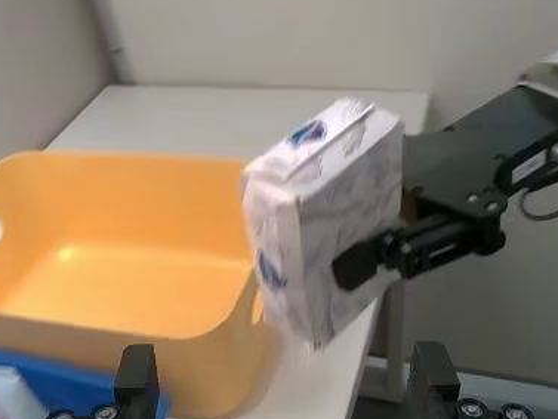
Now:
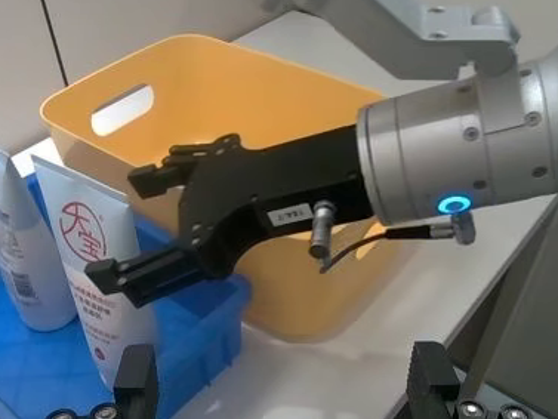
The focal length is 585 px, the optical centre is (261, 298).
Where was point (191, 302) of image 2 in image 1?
out of view
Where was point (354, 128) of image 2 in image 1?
moved
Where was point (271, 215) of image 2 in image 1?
moved
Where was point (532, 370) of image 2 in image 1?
[441, 336]
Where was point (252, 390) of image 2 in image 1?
out of view
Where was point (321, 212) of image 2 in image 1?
moved
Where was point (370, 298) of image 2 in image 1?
[279, 349]
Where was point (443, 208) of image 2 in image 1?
moved
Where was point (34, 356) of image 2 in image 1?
out of view
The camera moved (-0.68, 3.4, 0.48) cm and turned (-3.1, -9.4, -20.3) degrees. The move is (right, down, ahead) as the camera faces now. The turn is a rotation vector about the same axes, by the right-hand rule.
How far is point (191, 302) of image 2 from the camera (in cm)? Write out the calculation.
Match in image 1: out of view, so can't triangulate
Depth by eye ≈ 44.5 cm
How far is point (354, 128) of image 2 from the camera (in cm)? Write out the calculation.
Match in image 1: it moved, so can't triangulate
Depth by eye ≈ 25.7 cm
